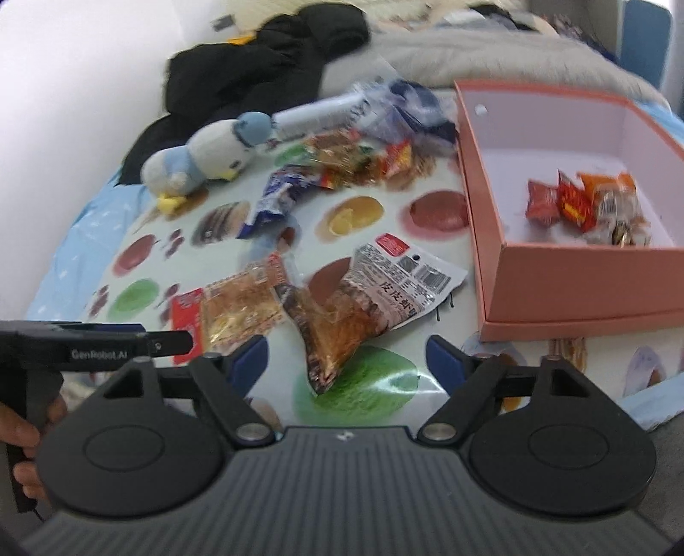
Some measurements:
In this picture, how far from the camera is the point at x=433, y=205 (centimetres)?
Roughly 39.6 centimetres.
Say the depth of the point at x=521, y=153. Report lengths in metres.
Close to 0.427 metres.
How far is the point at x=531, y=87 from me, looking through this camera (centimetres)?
Depth: 35.5 centimetres.
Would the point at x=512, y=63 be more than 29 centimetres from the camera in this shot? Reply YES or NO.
YES
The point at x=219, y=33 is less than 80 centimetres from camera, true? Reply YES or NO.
NO
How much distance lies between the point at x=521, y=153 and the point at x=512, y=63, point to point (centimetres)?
Close to 36.0 centimetres.
